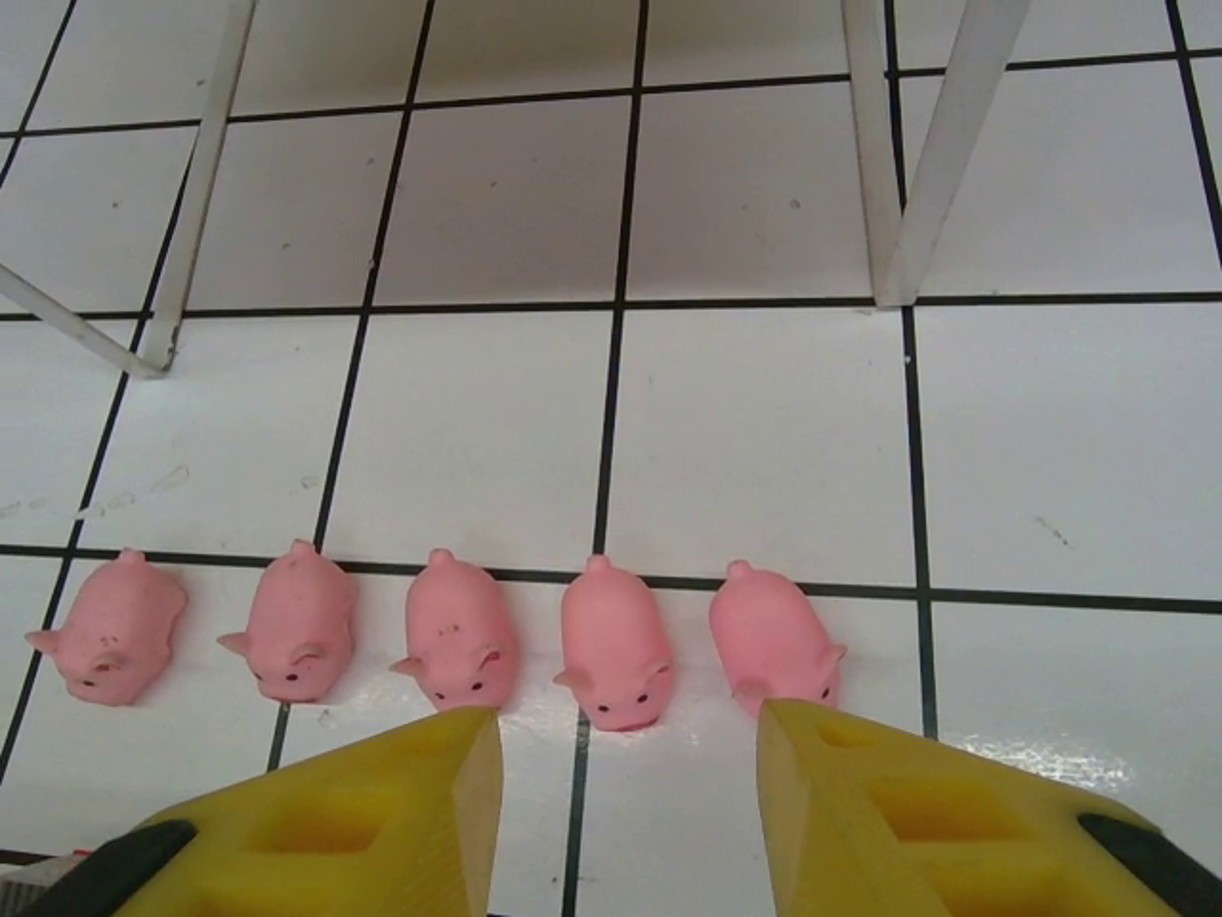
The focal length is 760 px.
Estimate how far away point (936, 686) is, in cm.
21.6
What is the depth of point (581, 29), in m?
0.323
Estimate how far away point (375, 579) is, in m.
0.255
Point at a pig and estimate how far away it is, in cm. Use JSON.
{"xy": [107, 650], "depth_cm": 23.6}
